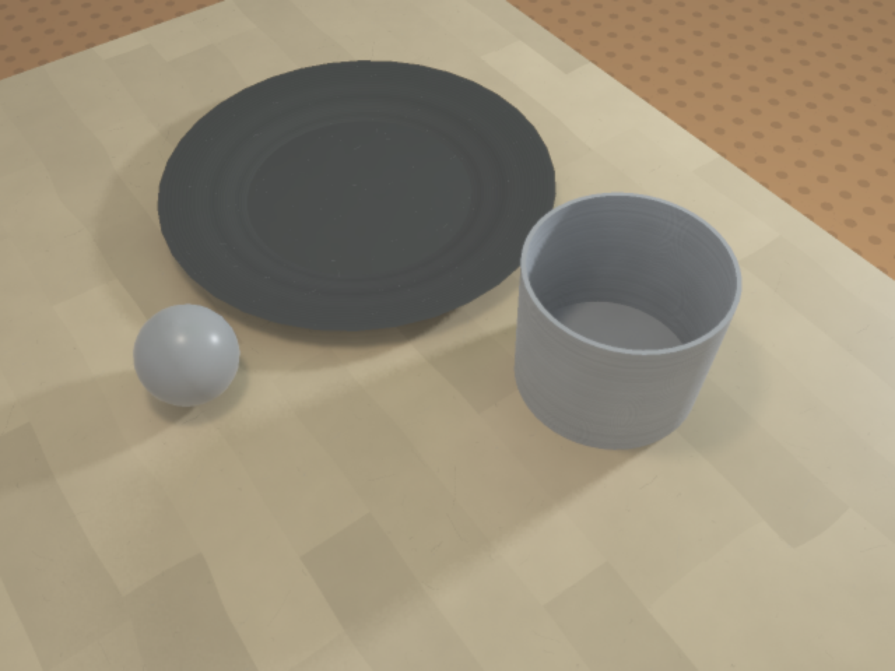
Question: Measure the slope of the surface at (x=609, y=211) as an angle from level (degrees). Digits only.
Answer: 89

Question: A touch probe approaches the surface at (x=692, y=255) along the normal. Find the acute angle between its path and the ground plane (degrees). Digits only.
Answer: 1

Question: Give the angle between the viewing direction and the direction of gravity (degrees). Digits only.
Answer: 38

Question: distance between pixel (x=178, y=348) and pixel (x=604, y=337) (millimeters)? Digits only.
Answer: 245

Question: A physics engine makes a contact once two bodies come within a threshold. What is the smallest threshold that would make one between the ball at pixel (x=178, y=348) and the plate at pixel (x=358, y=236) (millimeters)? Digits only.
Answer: 19

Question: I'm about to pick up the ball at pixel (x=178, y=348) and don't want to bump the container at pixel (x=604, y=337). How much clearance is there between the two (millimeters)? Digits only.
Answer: 155

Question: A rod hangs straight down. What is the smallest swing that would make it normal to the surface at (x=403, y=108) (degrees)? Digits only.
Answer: 17

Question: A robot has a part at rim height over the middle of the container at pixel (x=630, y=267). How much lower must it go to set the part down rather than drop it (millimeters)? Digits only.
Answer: 87

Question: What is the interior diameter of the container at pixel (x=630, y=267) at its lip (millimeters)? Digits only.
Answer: 106

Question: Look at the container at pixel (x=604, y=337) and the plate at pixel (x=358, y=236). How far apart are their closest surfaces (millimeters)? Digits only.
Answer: 26

